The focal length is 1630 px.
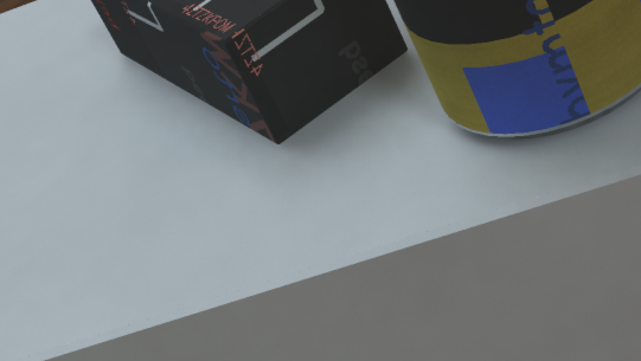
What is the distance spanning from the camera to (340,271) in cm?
40.5

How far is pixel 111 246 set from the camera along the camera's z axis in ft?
1.498

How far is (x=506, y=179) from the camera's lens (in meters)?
0.405

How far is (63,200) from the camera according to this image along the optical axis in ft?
1.605

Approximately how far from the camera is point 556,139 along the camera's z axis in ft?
1.345

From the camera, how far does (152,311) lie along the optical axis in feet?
1.387

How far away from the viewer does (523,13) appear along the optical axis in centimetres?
38.7

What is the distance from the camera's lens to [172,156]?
48.3cm
